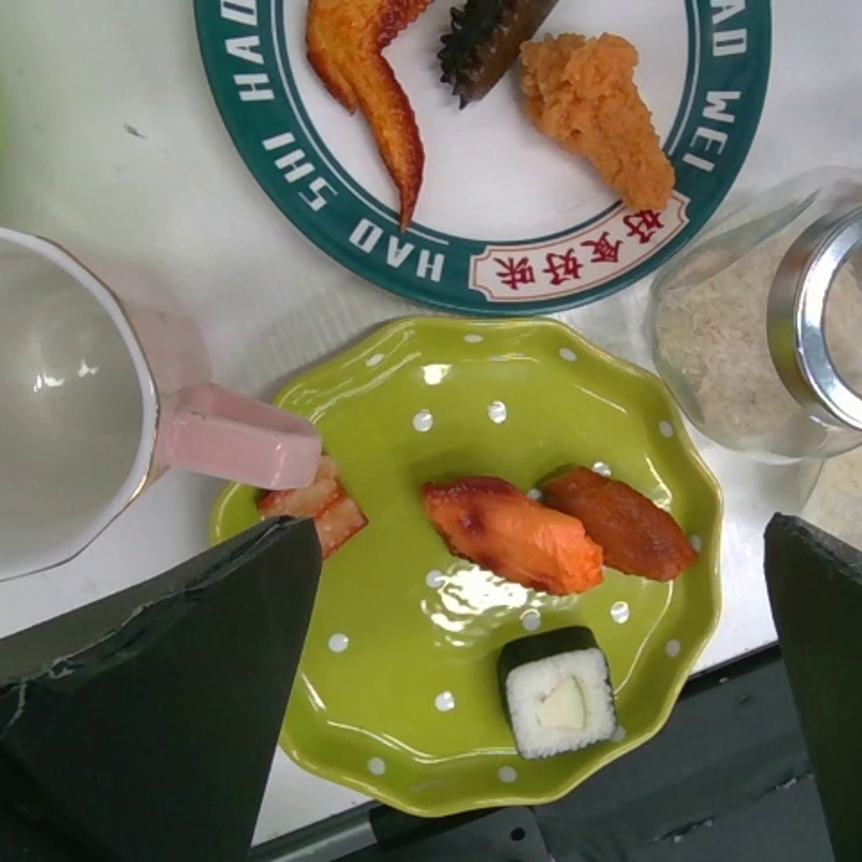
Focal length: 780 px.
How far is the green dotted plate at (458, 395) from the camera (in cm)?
30.6
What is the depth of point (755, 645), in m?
0.35
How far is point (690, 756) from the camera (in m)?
0.35
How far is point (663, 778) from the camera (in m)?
0.35
